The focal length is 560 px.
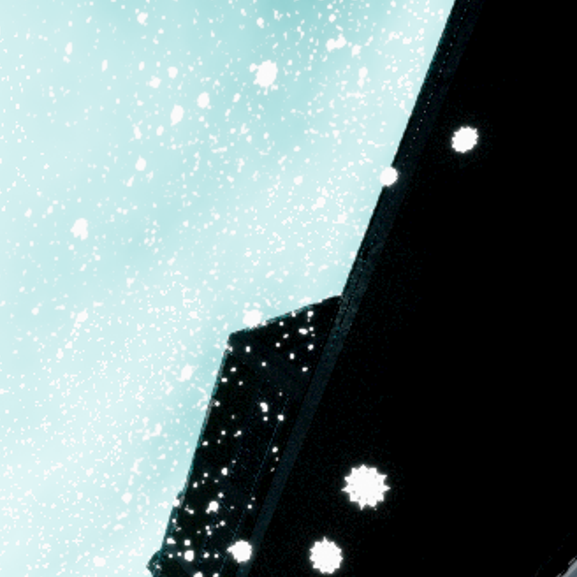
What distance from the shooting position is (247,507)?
29.7 meters

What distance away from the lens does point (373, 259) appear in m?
5.73

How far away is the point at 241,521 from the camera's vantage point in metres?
30.4

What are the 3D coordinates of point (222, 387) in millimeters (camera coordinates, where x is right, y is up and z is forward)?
(-3688, -5393, 29401)

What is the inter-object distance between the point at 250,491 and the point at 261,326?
896 centimetres

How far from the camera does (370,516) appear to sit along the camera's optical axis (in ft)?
21.0

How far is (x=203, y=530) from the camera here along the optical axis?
32.5 m

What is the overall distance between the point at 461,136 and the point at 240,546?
3.46 meters

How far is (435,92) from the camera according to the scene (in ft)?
16.8

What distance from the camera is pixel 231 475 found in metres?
30.3

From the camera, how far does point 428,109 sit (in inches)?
204

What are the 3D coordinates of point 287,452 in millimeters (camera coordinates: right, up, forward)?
(-62, -2081, 6989)

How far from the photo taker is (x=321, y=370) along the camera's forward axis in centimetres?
643

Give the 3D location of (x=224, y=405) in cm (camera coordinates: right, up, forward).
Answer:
(-361, -637, 2956)
